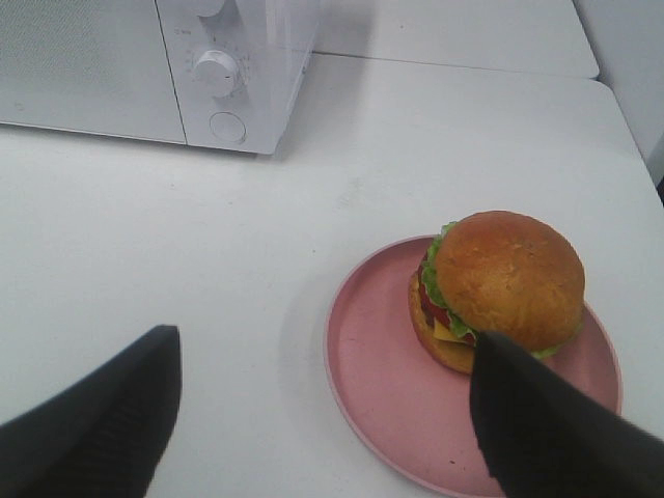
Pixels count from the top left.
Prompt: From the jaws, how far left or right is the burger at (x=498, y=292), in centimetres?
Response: 10.3 centimetres right.

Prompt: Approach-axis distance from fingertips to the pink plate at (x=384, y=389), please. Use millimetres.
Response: 201 millimetres.

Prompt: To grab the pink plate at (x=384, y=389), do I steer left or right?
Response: Right.

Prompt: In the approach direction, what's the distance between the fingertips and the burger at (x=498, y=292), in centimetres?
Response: 17.4 centimetres.

